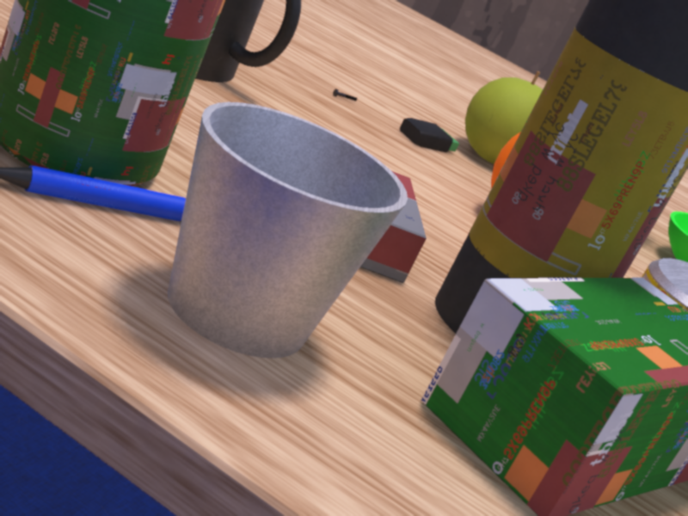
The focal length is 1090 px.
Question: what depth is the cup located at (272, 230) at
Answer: 0.40 meters

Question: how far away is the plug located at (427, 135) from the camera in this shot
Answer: 0.78 meters

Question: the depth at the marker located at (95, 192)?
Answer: 0.48 meters

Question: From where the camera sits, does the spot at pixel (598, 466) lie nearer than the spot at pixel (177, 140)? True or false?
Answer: True

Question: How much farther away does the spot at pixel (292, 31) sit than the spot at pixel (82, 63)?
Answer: 0.22 meters

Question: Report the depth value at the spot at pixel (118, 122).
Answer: 0.49 meters

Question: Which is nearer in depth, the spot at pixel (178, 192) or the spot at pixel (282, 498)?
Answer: The spot at pixel (282, 498)

